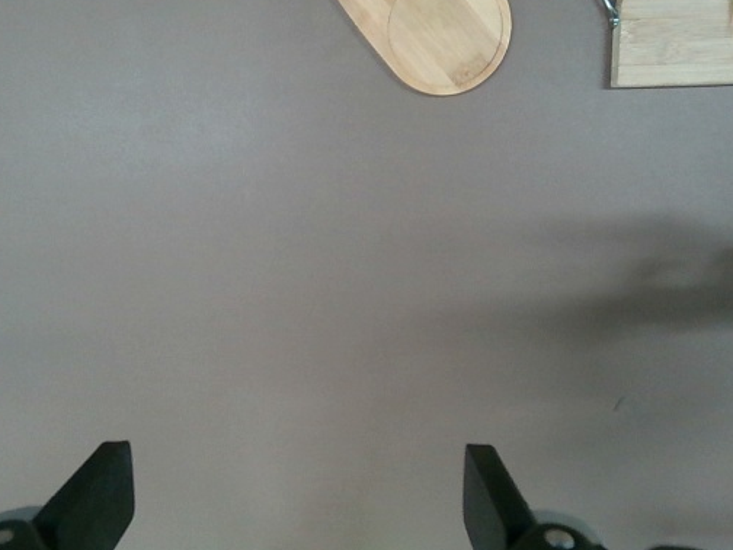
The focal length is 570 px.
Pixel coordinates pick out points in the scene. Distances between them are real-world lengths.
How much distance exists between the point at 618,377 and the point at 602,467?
0.11 metres

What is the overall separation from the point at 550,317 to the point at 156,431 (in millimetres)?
490

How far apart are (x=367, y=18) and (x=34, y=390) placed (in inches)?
23.08

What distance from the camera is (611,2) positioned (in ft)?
1.94

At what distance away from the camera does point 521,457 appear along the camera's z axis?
0.69m

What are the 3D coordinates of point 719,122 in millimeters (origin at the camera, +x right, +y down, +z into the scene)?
(378, -164, 621)

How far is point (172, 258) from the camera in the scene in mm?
640

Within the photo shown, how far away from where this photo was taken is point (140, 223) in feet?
2.08

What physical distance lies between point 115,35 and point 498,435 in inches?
24.91

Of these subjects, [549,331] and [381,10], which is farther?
[549,331]

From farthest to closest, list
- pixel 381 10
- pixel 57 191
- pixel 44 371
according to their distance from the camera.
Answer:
1. pixel 44 371
2. pixel 57 191
3. pixel 381 10

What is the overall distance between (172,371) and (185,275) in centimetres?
11.9

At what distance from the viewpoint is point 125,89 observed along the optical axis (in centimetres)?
60.5

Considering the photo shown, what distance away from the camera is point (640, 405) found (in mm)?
680

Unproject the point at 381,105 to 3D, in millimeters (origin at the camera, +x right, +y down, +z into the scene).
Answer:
(16, -185, 613)

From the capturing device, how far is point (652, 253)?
64.7 cm

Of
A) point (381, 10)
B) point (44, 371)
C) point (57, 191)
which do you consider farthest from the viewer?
point (44, 371)

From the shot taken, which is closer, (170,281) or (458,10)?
(458,10)

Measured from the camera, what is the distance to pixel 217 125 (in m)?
0.61

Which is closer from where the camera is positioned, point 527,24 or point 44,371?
point 527,24

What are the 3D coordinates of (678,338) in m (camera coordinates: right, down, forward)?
(0.357, 0.072, 0.666)

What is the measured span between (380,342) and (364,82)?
0.962ft

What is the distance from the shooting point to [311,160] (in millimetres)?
623
